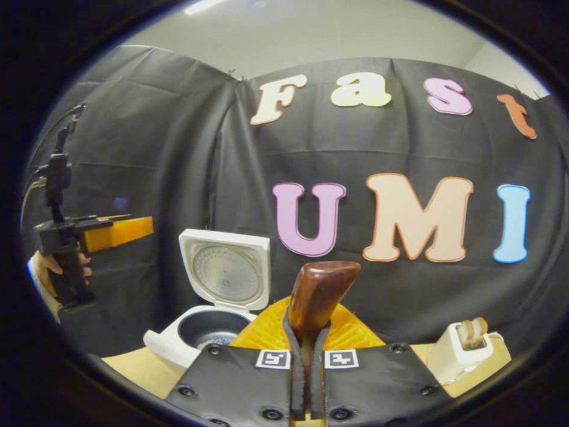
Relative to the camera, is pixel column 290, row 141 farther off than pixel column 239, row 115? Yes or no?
no

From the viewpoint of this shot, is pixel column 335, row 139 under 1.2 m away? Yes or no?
yes

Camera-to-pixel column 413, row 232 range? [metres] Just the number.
0.480

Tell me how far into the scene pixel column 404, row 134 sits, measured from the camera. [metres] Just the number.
0.494

